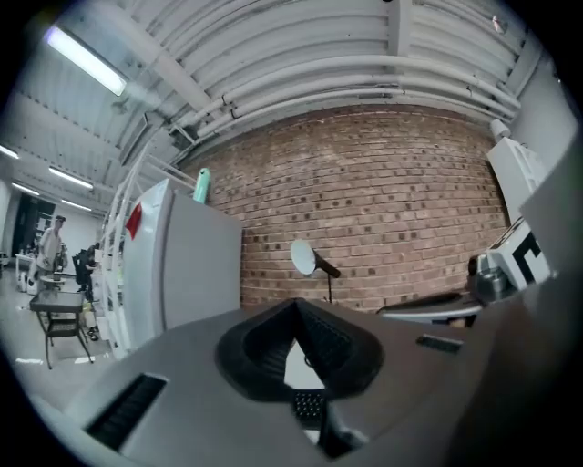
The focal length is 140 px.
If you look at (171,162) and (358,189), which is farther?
(171,162)

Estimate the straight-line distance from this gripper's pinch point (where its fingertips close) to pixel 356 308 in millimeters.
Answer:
742

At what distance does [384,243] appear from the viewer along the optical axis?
689 millimetres

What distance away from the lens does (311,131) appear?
0.991m

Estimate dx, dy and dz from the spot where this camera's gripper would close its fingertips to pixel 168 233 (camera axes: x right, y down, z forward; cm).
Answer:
(-47.0, -5.3, 30.4)

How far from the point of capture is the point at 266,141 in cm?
110.4

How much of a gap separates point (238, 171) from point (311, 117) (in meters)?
0.837

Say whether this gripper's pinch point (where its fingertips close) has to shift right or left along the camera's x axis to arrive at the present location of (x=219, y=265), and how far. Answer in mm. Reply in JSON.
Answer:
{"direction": "left", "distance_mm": 387}

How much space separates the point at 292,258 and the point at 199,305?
18.79 inches

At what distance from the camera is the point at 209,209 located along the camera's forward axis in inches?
24.56

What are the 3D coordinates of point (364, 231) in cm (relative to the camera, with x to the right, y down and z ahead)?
(41.5, -0.9, 73.4)

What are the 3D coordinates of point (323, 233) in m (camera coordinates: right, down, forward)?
(0.187, 0.007, 0.799)

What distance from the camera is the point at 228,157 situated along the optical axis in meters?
1.212

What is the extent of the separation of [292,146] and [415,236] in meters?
1.078

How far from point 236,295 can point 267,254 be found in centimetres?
31.5

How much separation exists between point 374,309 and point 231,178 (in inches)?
56.16

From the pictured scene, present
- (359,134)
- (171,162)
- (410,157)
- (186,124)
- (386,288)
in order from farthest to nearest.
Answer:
1. (171,162)
2. (186,124)
3. (359,134)
4. (410,157)
5. (386,288)

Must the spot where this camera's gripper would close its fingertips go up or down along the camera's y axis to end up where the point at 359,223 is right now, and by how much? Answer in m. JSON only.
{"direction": "up", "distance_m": 0.105}

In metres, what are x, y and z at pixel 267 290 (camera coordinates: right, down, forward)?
(-0.156, 0.363, 0.818)

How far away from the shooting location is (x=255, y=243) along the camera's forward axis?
0.912 m

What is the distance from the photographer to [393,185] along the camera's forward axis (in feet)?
2.394

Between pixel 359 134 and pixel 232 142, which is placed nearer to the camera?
pixel 359 134

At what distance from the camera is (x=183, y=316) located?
415 mm

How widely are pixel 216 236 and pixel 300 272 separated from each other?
50.4 cm

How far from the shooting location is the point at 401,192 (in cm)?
70.8

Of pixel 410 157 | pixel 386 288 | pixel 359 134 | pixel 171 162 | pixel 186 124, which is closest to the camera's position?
pixel 386 288

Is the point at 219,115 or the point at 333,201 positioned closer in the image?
the point at 333,201
